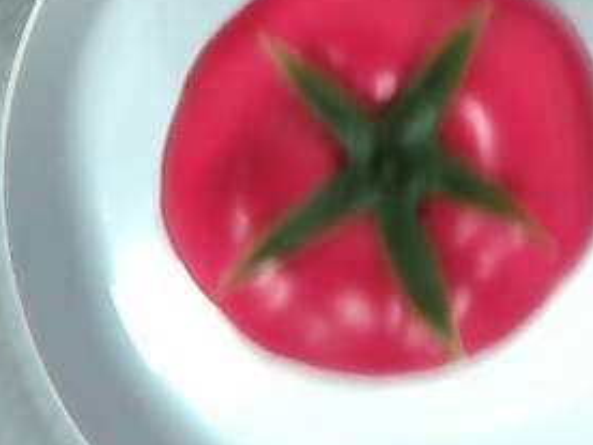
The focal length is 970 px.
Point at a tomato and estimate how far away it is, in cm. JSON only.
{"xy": [387, 173], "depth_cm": 15.9}
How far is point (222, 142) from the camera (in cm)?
16.7
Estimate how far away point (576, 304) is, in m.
0.212
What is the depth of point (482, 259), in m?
0.161
